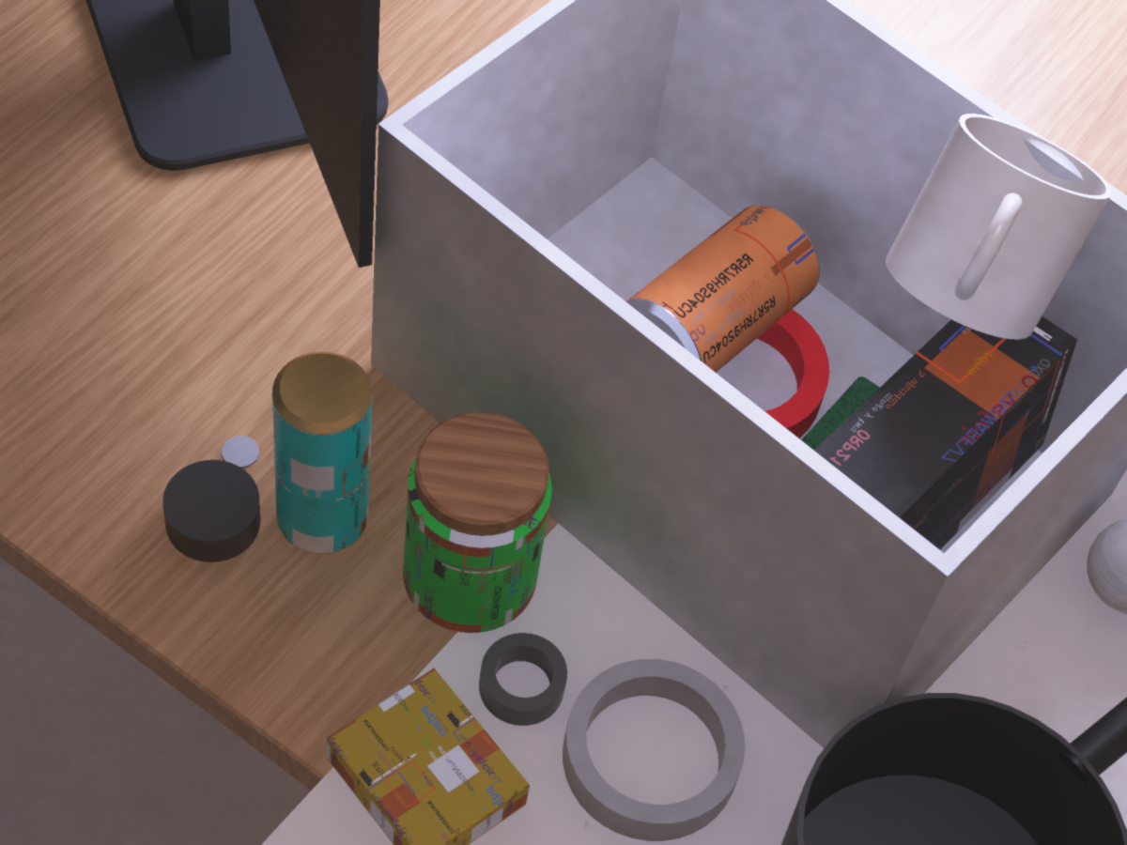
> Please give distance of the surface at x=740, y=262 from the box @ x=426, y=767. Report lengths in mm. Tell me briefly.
About 351 millimetres.
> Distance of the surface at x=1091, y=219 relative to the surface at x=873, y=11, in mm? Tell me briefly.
About 452 millimetres.
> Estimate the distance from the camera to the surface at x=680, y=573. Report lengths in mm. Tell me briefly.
Depth: 1173 millimetres.
